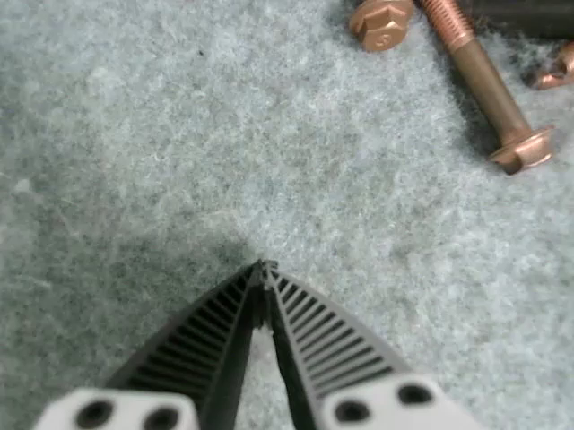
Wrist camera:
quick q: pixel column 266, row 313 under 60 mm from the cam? no
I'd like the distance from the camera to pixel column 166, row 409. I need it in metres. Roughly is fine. Pixel column 166, row 409 sits about 0.07 m away.
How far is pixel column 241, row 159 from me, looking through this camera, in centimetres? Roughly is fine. 13 cm.
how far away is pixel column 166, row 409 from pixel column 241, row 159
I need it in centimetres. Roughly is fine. Estimated: 8 cm.
